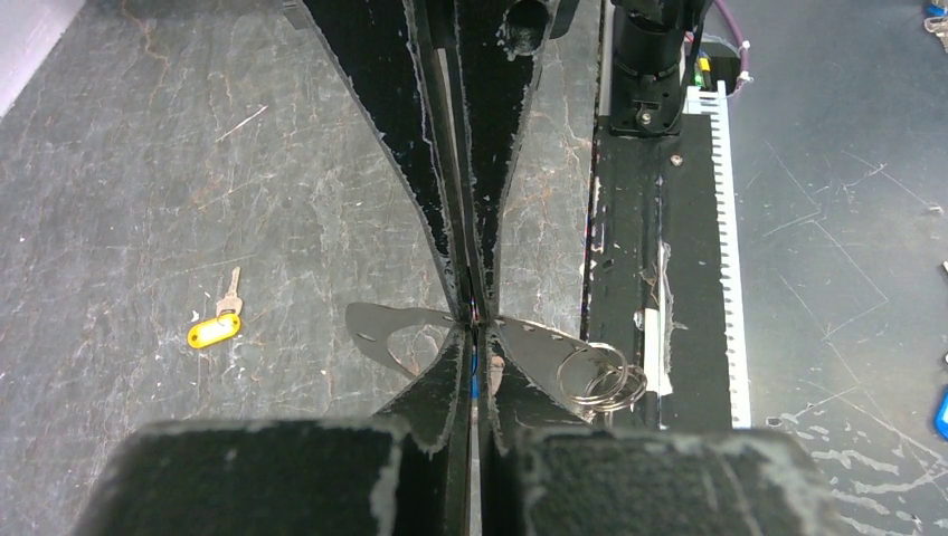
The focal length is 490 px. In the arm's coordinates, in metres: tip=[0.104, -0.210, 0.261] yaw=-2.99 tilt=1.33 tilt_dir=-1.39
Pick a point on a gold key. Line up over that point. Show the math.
Gold key: at (228, 304)
Going straight down, the gripper lands at: (475, 329)
Offset right in the image ≈ -0.259 m
Offset up in the image ≈ 0.117 m
Image right, in the arm's axes = (cos(yaw), sin(yaw)) = (cos(-2.99), sin(-2.99)) = (-0.989, -0.151)
Image up, in the arm's axes = (-sin(yaw), cos(yaw)) = (0.151, -0.989)
Move = offset right × image right + offset up × image up = -0.259 × (-0.989, -0.151) + 0.117 × (0.151, -0.989) = (0.274, -0.077) m
Goal = tip + move = (0.104, -0.210) + (0.274, -0.077) = (0.378, -0.287) m
Distance to move = √(0.274² + (-0.077)²) = 0.285 m
Lined up already (within 0.02 m)? 0.285 ≥ 0.02, so no
